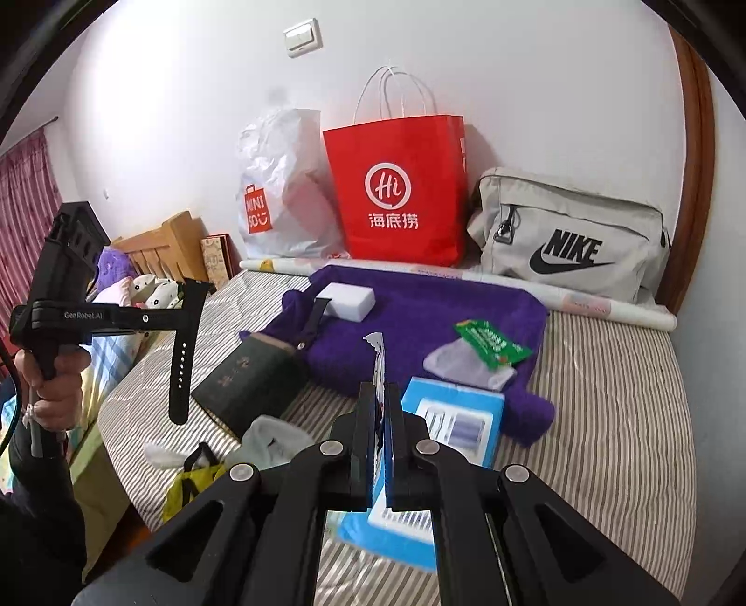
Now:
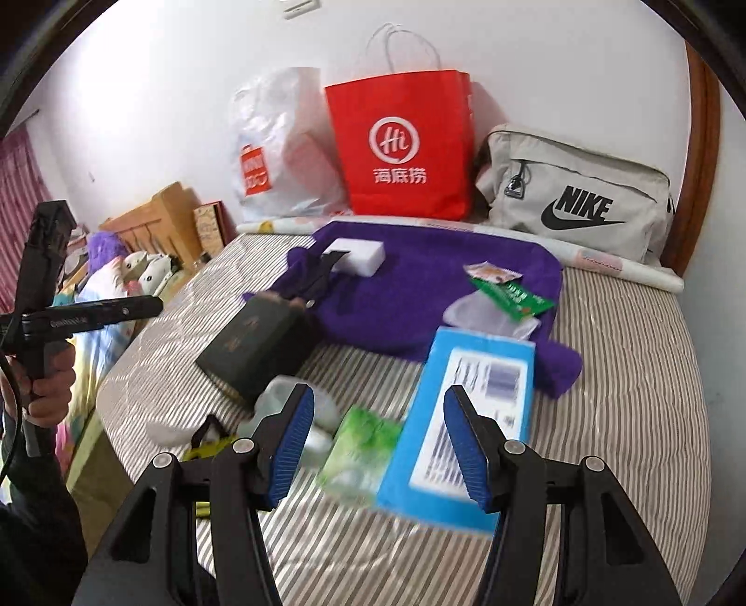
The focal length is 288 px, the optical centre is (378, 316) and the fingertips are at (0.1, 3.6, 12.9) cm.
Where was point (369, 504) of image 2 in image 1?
[334, 535]
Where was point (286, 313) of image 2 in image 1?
[277, 354]
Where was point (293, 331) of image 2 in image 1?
[282, 371]
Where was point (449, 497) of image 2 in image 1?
[406, 537]
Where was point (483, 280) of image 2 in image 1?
[466, 328]
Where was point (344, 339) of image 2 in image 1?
[330, 382]
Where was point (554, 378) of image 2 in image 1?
[525, 427]
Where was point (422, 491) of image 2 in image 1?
[381, 528]
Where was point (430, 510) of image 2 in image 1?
[388, 546]
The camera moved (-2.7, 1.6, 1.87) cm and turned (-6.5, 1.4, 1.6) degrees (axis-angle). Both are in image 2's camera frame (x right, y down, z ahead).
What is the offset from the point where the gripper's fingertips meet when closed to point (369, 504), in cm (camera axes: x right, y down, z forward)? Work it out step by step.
Same point in image 1: (334, 535)
Lens distortion: too large to triangulate
Depth by eye ≈ 17.9 cm
Right of the camera ≈ -0.7 cm
Down from the camera ≈ 13.8 cm
Offset = (right, down, depth) - fingertips = (-0.7, 13.8, 17.9) - (0.1, 3.6, 12.9) = (-0.8, 10.2, 5.0) cm
If I closed now, would that point be between the fingertips? no
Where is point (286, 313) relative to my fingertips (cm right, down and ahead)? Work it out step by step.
Same point in image 1: (277, 354)
Lens distortion: too large to triangulate
Depth by eye ≈ 28.8 cm
Right of the camera ≈ -9.6 cm
Down from the camera ≈ -0.4 cm
Offset = (right, down, depth) - fingertips = (-9.6, -0.4, 28.8) - (0.1, 3.6, 12.9) = (-9.7, -4.0, 15.9) cm
If I closed now, would that point be between the fingertips? no
